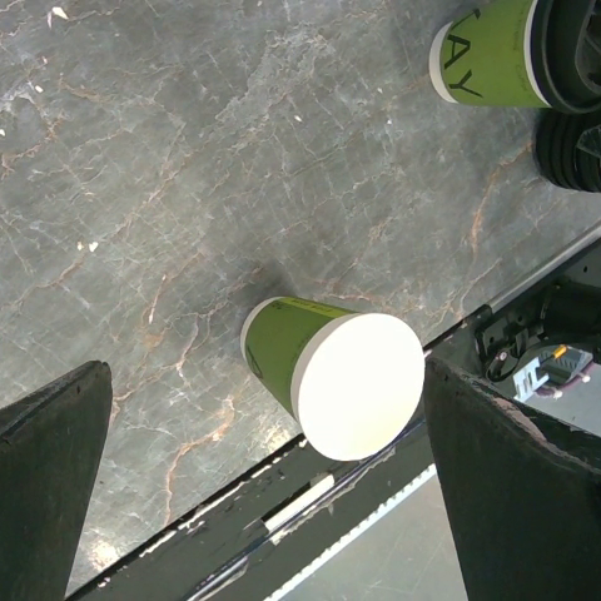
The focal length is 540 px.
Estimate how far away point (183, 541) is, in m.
0.410
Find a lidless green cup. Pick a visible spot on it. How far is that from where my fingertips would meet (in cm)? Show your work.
Where the fingertips would meet: at (264, 370), depth ~ 14.9 cm
Lidless green cup: at (334, 357), depth ~ 29.6 cm
Forward = object depth - fingertip depth = 29.6 - 14.9 = 14.7 cm
Right of the fingertips ~ 3.6 cm
Down from the fingertips ~ 1.2 cm
Distance = sqrt(forward**2 + right**2 + down**2) = sqrt(14.7**2 + 3.6**2 + 1.2**2) = 15.2 cm
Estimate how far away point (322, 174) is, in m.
0.393
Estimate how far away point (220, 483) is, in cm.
41.4
